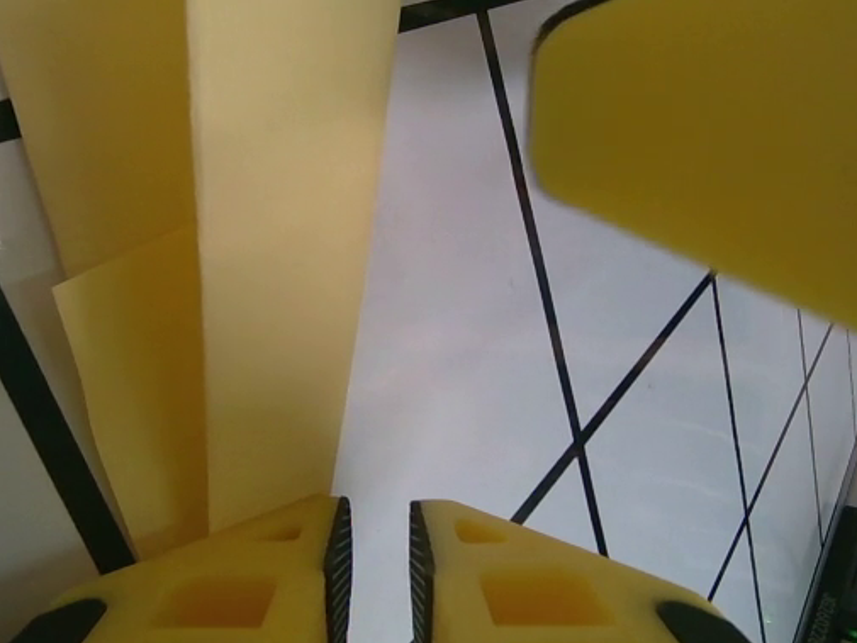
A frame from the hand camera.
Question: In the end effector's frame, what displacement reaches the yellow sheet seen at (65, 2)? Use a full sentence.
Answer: Measured from the fingertips in the gripper frame, the yellow sheet seen at (65, 2) lies 0.034 metres to the left, 0.068 metres up and 0.008 metres forward.

